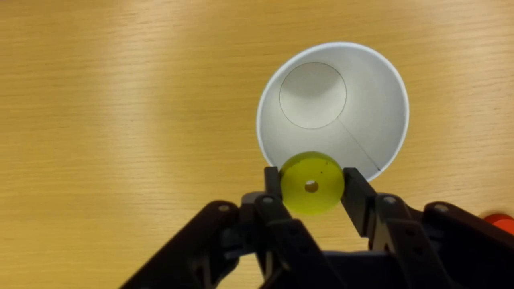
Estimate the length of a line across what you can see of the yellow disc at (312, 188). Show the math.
Physical size ≈ 3.5 cm
Opposite edges: (307, 151), (316, 214)
Apparent size = √((316 − 307)² + (214 − 151)²) = 64 px
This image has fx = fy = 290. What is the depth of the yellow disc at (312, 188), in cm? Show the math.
Depth = focal length × physical size / apparent size = 290 × 3.5 / 64 = 15.9 cm
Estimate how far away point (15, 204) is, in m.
0.338
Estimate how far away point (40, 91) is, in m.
0.295
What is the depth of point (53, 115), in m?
0.301
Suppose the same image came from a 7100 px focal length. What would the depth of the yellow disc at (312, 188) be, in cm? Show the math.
Depth = focal length × physical size / apparent size = 7100 × 3.5 / 64 = 388.3 cm
